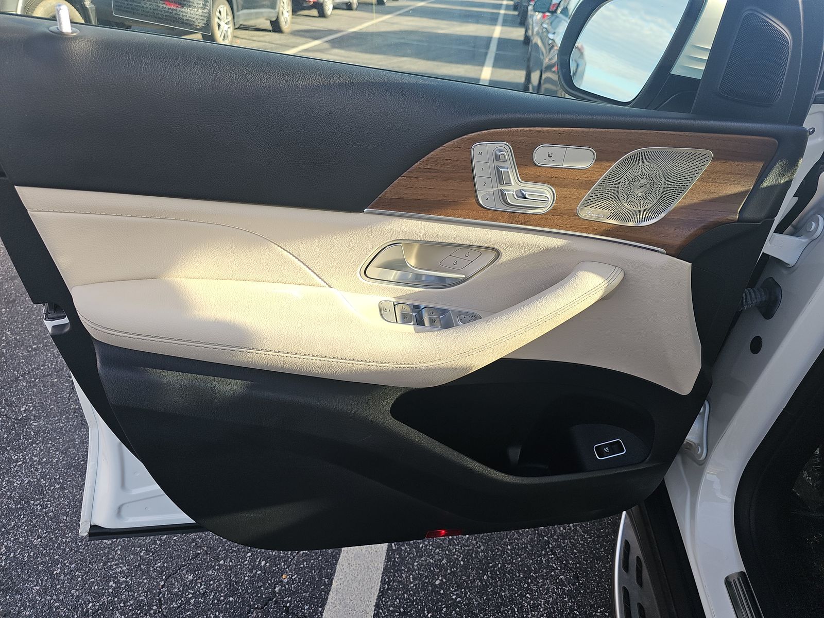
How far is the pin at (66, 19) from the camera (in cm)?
50.9
